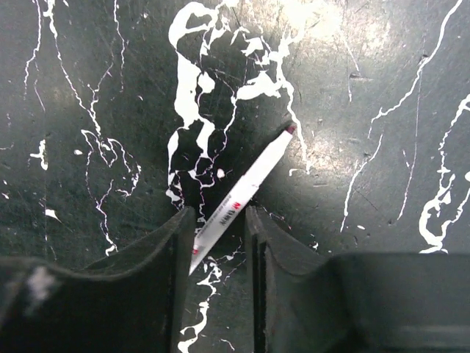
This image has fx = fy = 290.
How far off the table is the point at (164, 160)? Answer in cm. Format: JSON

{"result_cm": 0.0}

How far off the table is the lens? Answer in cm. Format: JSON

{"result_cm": 13.3}

